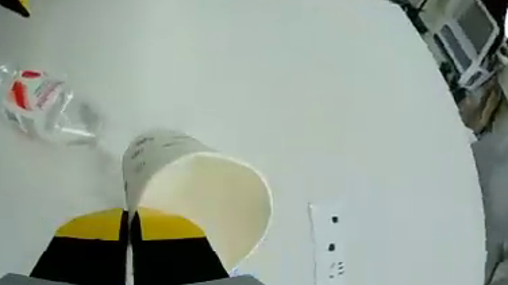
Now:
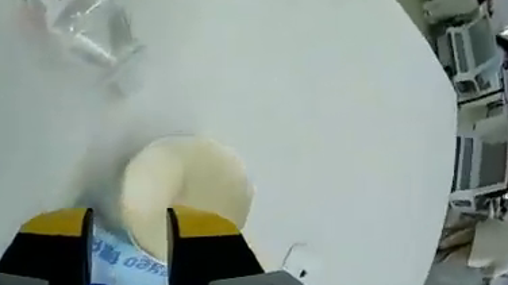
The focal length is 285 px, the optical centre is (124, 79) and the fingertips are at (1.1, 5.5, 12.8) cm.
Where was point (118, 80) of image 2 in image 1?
[102, 147]
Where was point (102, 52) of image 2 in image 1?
[83, 133]
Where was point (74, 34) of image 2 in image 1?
[60, 129]
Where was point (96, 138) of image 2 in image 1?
[101, 195]
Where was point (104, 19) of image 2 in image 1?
[76, 111]
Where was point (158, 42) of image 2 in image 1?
[126, 106]
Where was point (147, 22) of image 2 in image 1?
[111, 97]
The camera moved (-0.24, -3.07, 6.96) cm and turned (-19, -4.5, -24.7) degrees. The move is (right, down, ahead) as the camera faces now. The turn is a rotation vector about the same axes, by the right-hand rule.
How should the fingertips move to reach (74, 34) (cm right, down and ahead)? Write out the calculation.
Match in image 1: (60, 129)
Lens distortion: small
Corrected for the turn = (60, 129) rotated by (19, 4.5, 24.7) degrees = (87, 10)
Shift in y = 10 - 34 = -24 px
Pixels from centre = 10 - 79 = -69 px
Depth = (focal length · move down - pixels from centre · move ahead) / shift = (285 · (-3.07) - (-69) · 6.96) / (-24) = (-874.95 - (-480.24)) / (-24) = -394.71 / (-24) = 16.4 cm
Right of the camera = (x - centre x) · depth / focal length = (74 - 124) · 16.4 / 285 = -2.9 cm
Down from the camera = (y - centre y) · depth / focal length = (34 - 79) · 16.4 / 285 = -2.6 cm
From the fingertips = (right, down, depth) - fingertips = (-2.9, -2.6, 16.4) - (1.1, 5.5, 12.8) = (-4.0, -8.1, 3.6) cm
Is that point where the fingertips would close? no
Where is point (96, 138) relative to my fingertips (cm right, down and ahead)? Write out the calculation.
Match in image 1: (101, 195)
Lens distortion: too large to triangulate
Depth by eye ≈ 20.5 cm
Right of the camera ≈ -2.0 cm
Down from the camera ≈ 4.4 cm
From the fingertips = (right, down, depth) - fingertips = (-2.0, 4.4, 20.5) - (1.1, 5.5, 12.8) = (-3.1, -1.1, 7.7) cm
Is that point where the fingertips would close? no
